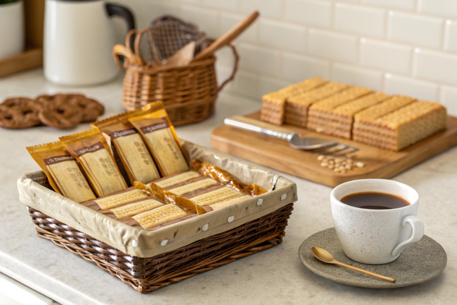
the beige fabric basket liner near x=168, y=232 estimated length: 29.0 centimeters
real length of the speckled ceramic saucer: 15.5 centimeters
est. distance the speckled ceramic saucer near x=400, y=269 to the woven wicker basket with liner near x=180, y=237: 24.0 centimeters
the small wicker basket near x=171, y=83 real width: 17.5 centimeters
